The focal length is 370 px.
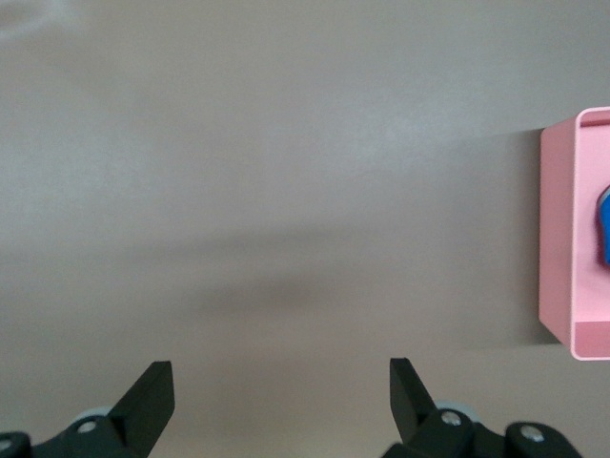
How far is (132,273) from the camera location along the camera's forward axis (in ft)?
2.099

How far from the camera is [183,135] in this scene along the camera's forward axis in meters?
0.594

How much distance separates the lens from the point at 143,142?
60.3 cm

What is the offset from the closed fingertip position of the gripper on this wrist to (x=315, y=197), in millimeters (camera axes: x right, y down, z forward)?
(25, -113, 422)

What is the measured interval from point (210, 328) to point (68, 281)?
10.72 inches

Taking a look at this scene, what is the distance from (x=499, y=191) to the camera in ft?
1.825

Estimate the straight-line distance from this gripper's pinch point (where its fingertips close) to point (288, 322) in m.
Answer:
0.469

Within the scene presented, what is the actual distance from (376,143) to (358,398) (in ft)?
1.397

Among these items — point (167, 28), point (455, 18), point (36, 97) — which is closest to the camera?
point (455, 18)

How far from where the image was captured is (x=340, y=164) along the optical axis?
1.885 ft

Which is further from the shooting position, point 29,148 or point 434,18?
point 29,148

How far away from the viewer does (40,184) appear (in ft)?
2.082

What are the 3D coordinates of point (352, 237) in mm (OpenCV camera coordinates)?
(72, 11, 590)

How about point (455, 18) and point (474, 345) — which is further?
point (474, 345)

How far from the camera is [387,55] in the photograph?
0.545 m

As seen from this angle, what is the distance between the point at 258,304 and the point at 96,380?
350 millimetres

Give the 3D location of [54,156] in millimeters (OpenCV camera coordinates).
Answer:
(-431, -127, 624)

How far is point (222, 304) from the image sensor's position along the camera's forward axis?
0.630m

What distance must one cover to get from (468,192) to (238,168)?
360 millimetres

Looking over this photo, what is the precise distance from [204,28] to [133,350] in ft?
1.837

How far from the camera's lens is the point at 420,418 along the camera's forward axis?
113 millimetres

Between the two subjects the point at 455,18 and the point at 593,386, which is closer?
the point at 455,18

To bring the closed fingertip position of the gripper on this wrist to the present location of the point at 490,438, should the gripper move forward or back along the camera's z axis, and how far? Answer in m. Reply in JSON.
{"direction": "back", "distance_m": 0.061}

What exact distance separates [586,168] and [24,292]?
37.83 inches

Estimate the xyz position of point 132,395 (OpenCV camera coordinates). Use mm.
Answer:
(-57, 54, 120)

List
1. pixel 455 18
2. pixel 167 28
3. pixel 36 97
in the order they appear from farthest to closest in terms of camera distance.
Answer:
pixel 36 97, pixel 167 28, pixel 455 18

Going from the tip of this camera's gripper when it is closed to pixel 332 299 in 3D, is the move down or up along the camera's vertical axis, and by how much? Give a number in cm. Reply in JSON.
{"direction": "down", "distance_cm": 5.3}
